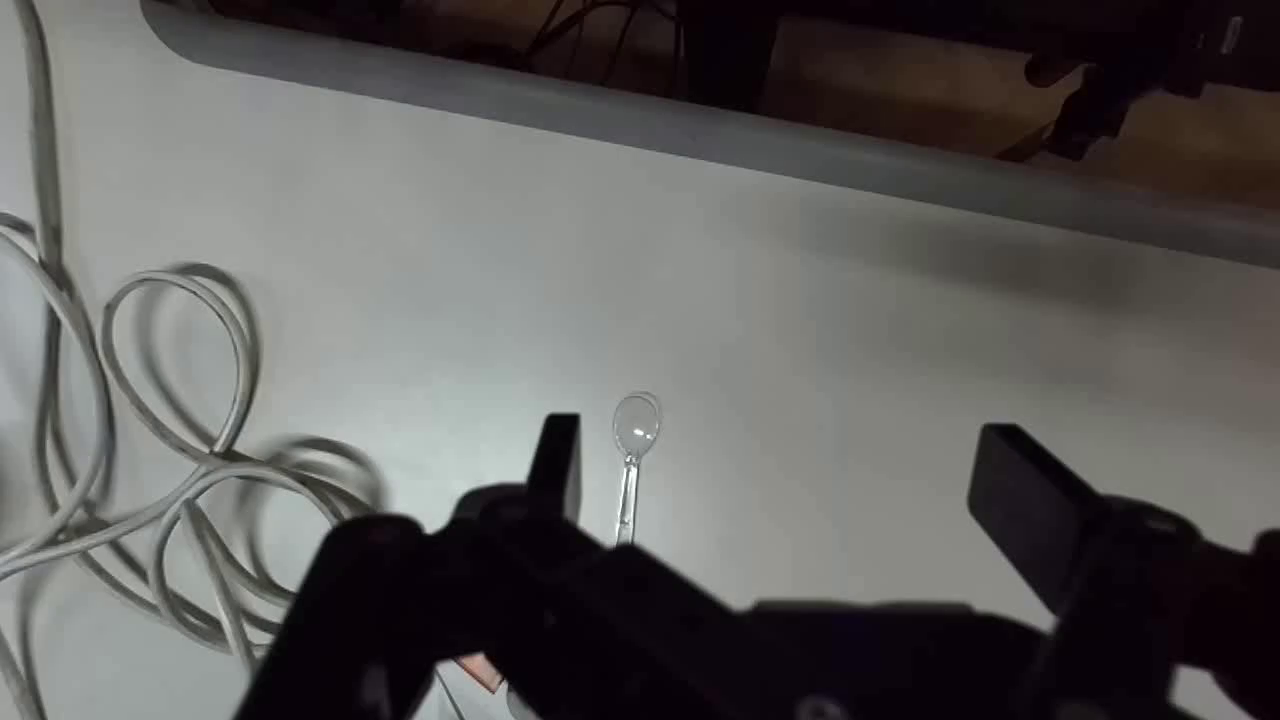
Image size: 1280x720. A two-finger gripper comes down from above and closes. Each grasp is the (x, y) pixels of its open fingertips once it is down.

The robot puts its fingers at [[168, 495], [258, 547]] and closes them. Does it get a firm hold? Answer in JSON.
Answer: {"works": true}

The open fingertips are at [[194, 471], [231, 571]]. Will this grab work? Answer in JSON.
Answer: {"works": false, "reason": "slips"}

